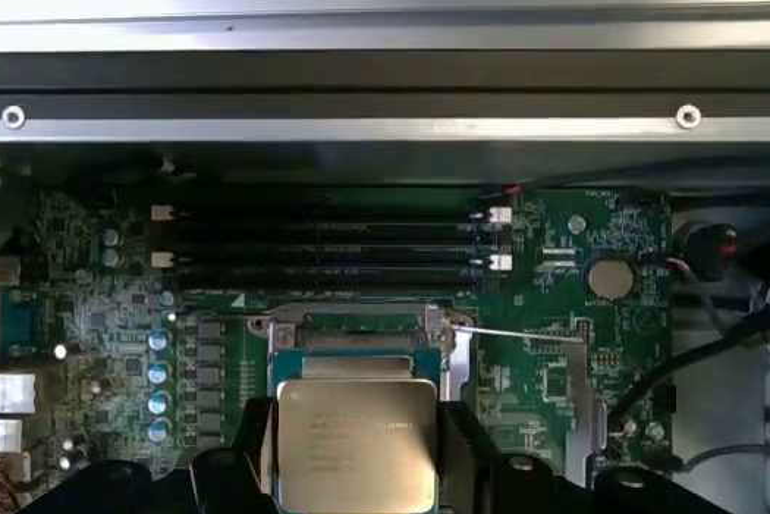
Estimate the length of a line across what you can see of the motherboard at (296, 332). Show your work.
Physical size ~ 30.8 cm
Edge pixels: (2, 332), (669, 334)
Size in pixels = sqrt((669 - 2)**2 + (334 - 332)**2) = 667 px
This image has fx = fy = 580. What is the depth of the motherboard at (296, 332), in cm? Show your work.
Depth = focal length * physical size / size in pixels = 580 * 30.8 / 667 = 26.8 cm
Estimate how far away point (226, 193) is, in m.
0.27
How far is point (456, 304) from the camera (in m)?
0.27
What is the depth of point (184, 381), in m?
0.27
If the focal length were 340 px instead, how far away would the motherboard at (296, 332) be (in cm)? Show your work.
Depth = focal length * physical size / size in pixels = 340 * 30.8 / 667 = 15.7 cm
